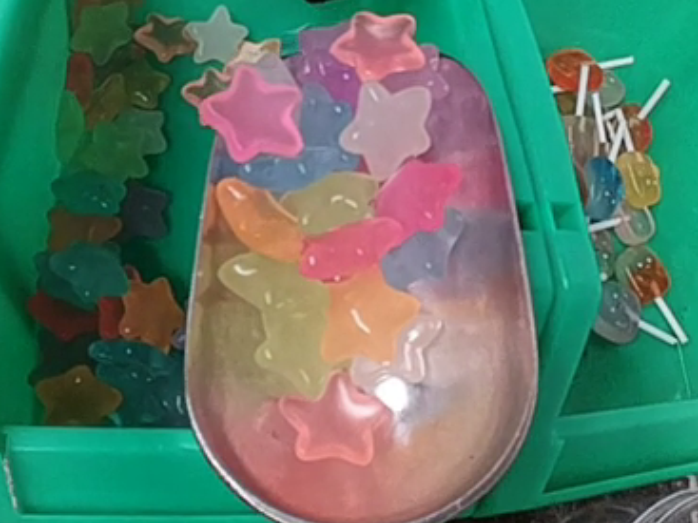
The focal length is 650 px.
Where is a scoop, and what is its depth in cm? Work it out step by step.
Pixel: (356, 449)
Edge pixels: (191, 413), (535, 347)
Size in the image = √((535 − 191)² + (413 − 347)²) = 350 px
Actual size ≈ 5.5 cm
Distance = focal length × actual size ÷ size in the image = 650 × 5.5 ÷ 350 = 10.2 cm
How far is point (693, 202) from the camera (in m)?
0.224
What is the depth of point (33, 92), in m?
0.143
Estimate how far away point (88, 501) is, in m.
0.124
